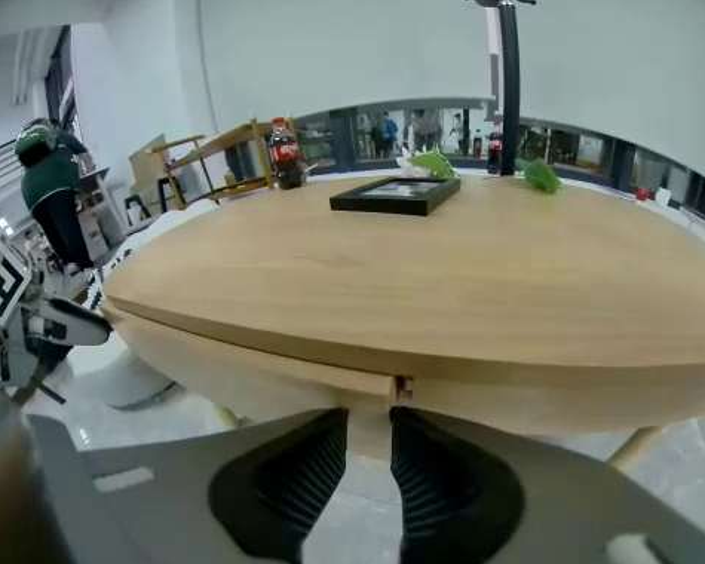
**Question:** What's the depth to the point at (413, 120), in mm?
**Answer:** 1047 millimeters

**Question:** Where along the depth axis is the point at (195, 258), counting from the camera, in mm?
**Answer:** 155 millimeters

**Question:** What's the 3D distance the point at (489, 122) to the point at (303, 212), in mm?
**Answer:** 1229 millimeters

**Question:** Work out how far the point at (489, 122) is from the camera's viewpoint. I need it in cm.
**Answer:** 89.2 centimeters

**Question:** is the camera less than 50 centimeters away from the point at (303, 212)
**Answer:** yes

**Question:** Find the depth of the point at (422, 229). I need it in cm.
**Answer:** 15.5 centimeters

